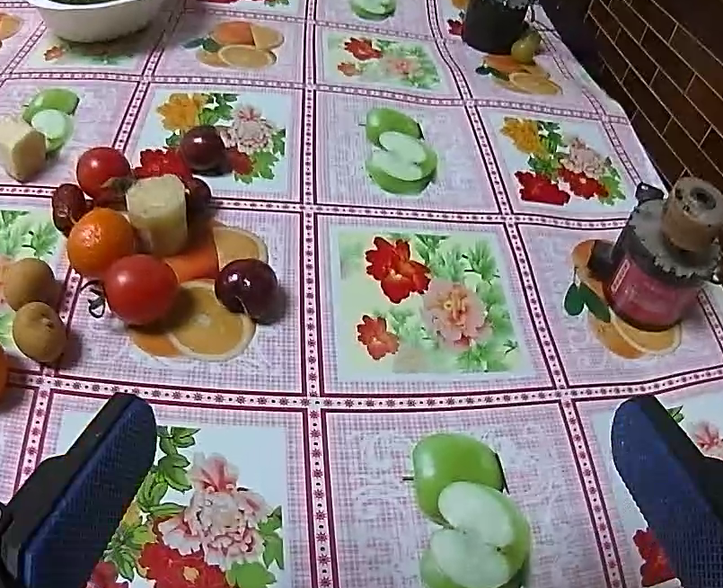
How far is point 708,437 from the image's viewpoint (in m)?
0.25

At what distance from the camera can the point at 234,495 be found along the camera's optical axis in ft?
0.69

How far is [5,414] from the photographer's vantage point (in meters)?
0.21

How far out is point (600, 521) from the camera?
0.721 feet

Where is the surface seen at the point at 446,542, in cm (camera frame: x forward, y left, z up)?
(20.9, -3.4, -10.2)

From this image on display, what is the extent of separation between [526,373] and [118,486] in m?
0.22

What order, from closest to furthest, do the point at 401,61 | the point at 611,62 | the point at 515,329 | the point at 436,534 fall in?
the point at 436,534, the point at 515,329, the point at 401,61, the point at 611,62

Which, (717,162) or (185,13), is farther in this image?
(717,162)

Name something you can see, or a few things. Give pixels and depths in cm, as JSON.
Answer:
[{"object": "red jar", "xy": [659, 263], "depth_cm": 25.8}, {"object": "dark cup", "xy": [493, 16], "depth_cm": 45.1}, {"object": "pale block", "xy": [19, 147], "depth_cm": 27.3}]

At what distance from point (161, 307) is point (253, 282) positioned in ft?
0.15

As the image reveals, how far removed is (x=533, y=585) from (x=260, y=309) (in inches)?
6.83

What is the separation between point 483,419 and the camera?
0.25m

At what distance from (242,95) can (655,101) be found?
945 millimetres

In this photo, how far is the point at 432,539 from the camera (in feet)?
0.69

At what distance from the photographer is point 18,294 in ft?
0.74

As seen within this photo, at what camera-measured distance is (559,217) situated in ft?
1.13

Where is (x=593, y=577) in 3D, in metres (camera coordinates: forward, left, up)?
(0.201, -0.097, -0.125)

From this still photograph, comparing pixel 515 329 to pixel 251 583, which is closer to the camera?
pixel 251 583
